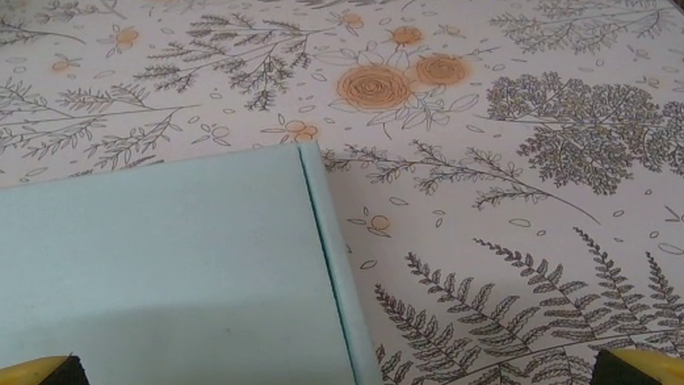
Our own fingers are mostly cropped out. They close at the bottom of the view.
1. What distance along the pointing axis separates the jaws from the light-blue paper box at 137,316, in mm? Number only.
41
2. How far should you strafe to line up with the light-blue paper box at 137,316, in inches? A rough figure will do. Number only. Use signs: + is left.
2
